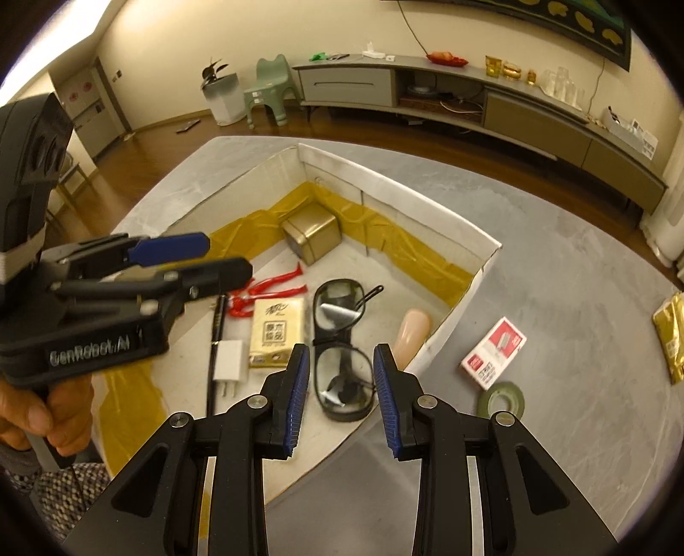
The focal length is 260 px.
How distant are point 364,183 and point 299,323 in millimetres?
139

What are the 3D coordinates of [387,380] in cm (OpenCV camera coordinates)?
(1.8, 3.6, 9.2)

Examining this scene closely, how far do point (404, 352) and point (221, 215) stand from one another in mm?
210

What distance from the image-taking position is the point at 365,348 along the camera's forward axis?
24.5 cm

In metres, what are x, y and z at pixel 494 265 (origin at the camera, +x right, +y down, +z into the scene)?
(0.186, -0.021, 0.276)

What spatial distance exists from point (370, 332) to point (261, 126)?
6.539 feet

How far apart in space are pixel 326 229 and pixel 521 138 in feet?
4.175

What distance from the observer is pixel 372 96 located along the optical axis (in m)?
1.184

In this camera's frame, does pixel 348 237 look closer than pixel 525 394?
No

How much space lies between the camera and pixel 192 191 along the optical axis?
46.6 cm

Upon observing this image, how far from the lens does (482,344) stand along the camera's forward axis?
215 mm

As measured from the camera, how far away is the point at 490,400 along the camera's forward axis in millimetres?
194

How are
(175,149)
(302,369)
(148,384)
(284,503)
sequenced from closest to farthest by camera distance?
1. (302,369)
2. (284,503)
3. (148,384)
4. (175,149)

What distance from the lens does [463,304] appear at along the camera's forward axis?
13.4cm

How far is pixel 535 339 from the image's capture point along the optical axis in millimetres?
219

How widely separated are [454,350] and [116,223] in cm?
218.7

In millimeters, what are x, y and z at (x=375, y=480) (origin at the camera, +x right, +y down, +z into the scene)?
(32, 169, 178)

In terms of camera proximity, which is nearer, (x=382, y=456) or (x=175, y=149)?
(x=382, y=456)

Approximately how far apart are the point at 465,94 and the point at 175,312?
1712 millimetres

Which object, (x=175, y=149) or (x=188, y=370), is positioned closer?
(x=188, y=370)

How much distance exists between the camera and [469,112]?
3.345ft

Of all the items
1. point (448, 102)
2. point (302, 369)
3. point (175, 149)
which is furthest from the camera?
point (175, 149)

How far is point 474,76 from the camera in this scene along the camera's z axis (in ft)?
2.740
